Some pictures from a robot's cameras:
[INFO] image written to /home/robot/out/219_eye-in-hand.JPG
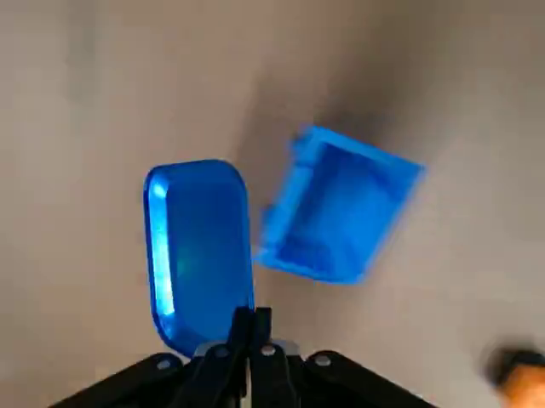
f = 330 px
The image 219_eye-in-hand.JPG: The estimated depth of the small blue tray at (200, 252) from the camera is 6.8 inches.
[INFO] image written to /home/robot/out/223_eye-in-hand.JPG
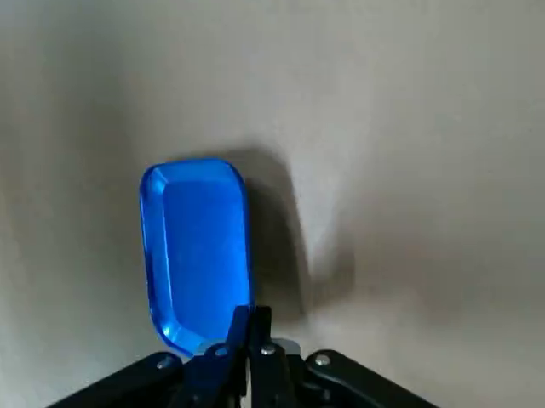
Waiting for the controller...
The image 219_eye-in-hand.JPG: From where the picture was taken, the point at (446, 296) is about 17.9 inches away.
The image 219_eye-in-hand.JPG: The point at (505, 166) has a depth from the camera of 14.8 inches.
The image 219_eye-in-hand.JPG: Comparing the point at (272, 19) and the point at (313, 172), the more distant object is the point at (313, 172).
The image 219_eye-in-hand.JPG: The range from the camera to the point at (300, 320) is 18.5 inches.
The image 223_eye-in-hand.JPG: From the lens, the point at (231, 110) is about 6.3 inches away.
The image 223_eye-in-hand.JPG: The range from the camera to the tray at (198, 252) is 6.9 inches.
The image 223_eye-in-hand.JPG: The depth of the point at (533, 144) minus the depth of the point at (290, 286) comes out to -2.5 inches.
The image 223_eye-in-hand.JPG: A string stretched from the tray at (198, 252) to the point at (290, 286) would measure 2.0 inches.
